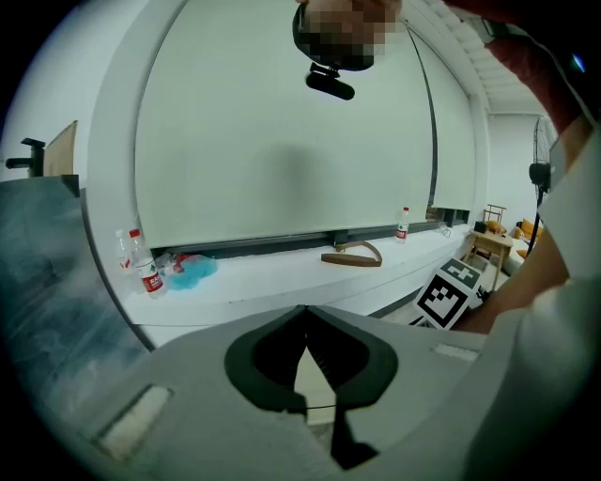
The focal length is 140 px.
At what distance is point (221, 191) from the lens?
0.46m

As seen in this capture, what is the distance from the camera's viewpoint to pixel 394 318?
74.2cm

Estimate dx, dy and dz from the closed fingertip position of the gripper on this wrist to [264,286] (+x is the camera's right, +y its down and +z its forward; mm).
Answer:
(-134, 109, 343)

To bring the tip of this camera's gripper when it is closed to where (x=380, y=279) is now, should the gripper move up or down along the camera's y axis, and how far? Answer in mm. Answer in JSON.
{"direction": "down", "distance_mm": 134}

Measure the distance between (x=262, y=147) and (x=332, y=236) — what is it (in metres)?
0.54

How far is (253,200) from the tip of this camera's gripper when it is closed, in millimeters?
481

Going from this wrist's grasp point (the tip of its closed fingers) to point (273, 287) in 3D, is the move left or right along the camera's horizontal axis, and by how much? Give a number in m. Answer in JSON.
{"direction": "left", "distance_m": 0.101}

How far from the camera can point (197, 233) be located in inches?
18.54

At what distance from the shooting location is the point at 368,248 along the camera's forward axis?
74.8 centimetres

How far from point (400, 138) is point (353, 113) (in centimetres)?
34.3

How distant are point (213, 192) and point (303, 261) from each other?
0.45 m

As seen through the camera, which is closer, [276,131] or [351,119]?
[276,131]

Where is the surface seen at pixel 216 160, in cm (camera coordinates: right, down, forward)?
(-29.6, -26.9, 41.1)

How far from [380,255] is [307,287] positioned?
1.326ft

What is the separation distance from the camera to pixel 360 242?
2.610ft

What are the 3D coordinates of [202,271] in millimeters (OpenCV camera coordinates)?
(-388, 130, 479)

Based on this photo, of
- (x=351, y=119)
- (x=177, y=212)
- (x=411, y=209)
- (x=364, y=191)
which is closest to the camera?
(x=177, y=212)

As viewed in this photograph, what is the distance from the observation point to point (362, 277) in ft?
1.71

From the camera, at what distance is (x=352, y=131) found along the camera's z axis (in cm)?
51.8

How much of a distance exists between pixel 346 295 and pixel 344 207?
396 millimetres

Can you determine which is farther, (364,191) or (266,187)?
(364,191)

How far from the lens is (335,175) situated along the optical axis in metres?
0.58

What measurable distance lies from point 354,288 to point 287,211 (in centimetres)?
41.0

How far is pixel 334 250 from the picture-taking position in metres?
0.73

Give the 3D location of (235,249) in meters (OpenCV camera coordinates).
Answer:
(-0.319, 0.056, 0.641)

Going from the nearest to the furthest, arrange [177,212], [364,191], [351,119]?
1. [177,212]
2. [351,119]
3. [364,191]

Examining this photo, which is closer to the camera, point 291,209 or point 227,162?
point 227,162
